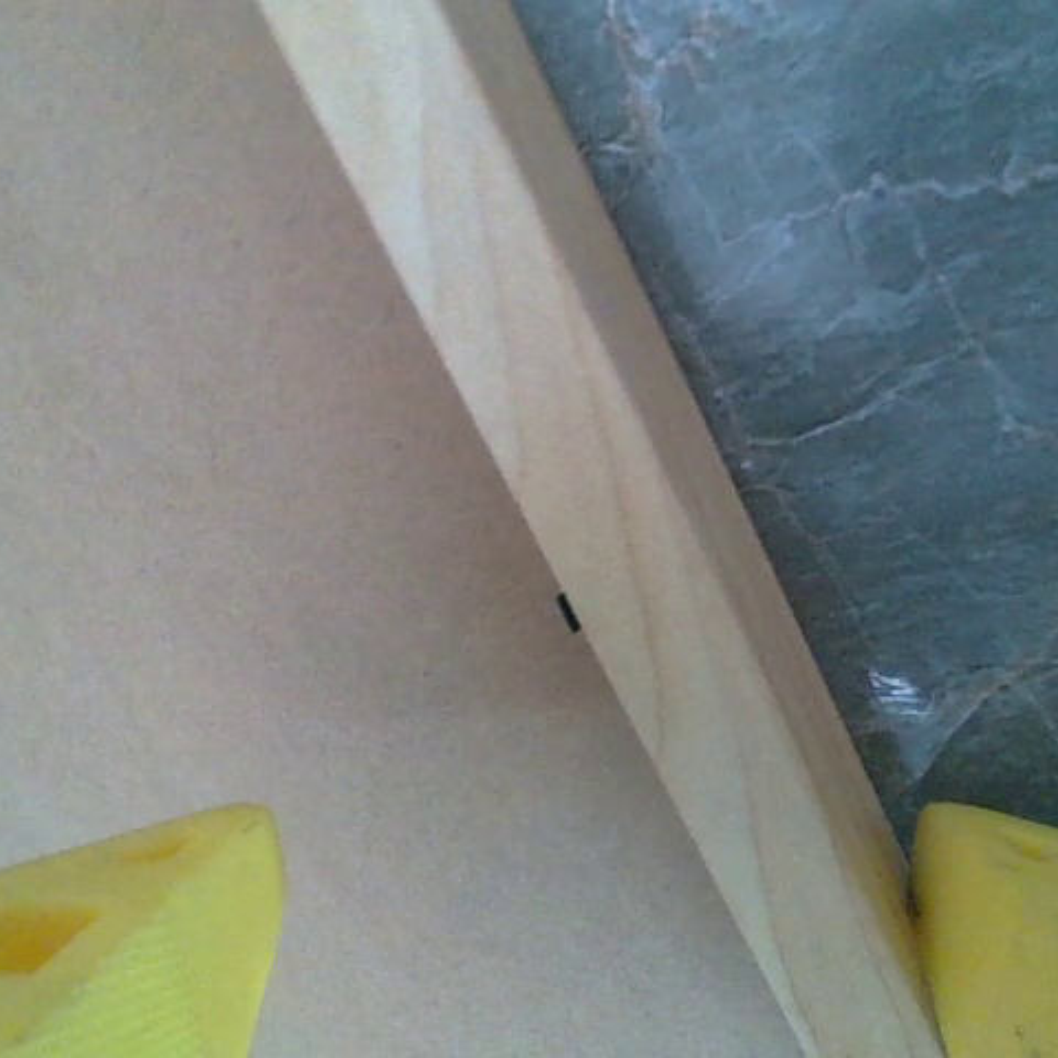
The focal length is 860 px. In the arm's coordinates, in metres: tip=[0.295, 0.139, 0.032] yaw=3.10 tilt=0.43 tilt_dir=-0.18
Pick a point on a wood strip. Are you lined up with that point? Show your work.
Wood strip: pixel (428, 89)
Spot straight below the gripper: (638, 775)
Gap right in the picture ≈ -0.009 m
Gap up in the picture ≈ 0.073 m
Picture right, in the arm's axes = (cos(yaw), sin(yaw)) = (cos(3.10), sin(3.10)) = (-0.999, 0.042)
Picture up, in the arm's axes = (-sin(yaw), cos(yaw)) = (-0.042, -0.999)
Move = gap right × picture right + gap up × picture up = -0.009 × (-0.999, 0.042) + 0.073 × (-0.042, -0.999) = (0.006, -0.073) m
Target = tip + move = (0.295, 0.139) + (0.006, -0.073) = (0.301, 0.066) m
Distance to move = √(0.006² + (-0.073)²) = 0.073 m
Lined up (within 0.02 m)? 0.073 ≥ 0.02, so no
